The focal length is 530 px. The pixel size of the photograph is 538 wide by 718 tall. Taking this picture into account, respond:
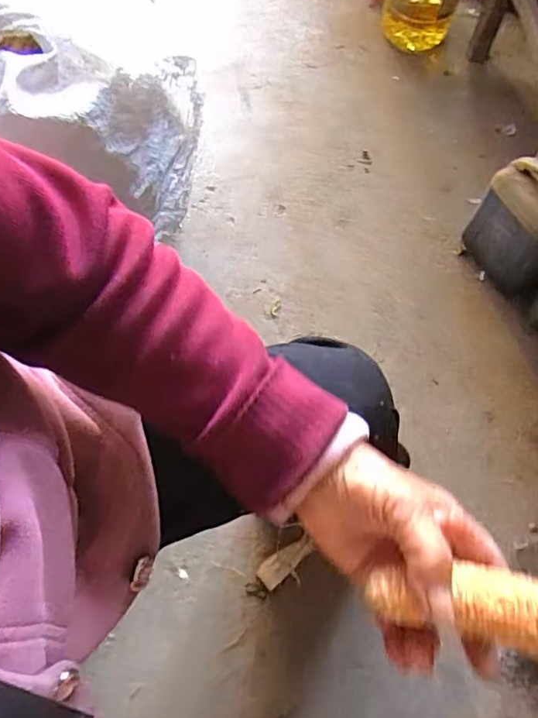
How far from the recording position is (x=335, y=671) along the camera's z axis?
2.411 ft

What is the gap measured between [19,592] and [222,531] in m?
0.536

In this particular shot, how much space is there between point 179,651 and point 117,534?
1.538 feet

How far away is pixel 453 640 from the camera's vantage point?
0.726 metres

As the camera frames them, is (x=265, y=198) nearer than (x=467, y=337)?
No

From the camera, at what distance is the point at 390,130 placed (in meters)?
1.106

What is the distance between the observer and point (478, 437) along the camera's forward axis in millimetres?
859

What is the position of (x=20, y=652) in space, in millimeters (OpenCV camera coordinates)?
(-119, 138, 272)

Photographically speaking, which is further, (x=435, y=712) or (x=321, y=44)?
(x=321, y=44)

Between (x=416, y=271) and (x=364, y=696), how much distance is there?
2.174 ft

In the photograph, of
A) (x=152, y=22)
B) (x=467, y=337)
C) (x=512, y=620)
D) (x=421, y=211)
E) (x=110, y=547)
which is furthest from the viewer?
(x=421, y=211)

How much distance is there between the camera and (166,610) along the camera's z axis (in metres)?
0.764

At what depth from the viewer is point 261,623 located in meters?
0.758

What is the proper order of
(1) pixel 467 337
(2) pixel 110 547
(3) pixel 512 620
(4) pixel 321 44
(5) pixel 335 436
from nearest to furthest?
(3) pixel 512 620 → (5) pixel 335 436 → (2) pixel 110 547 → (1) pixel 467 337 → (4) pixel 321 44

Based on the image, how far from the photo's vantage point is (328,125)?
1.096 m

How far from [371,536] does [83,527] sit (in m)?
0.193

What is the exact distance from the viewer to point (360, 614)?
2.465 ft

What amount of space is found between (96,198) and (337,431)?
0.186 m

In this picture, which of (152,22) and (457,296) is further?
(457,296)

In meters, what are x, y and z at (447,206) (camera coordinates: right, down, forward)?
(0.354, -0.306, 1.032)

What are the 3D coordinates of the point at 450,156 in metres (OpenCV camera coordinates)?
(0.383, -0.429, 1.078)

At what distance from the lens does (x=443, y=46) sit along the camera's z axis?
47.58 inches

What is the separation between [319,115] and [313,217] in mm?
260
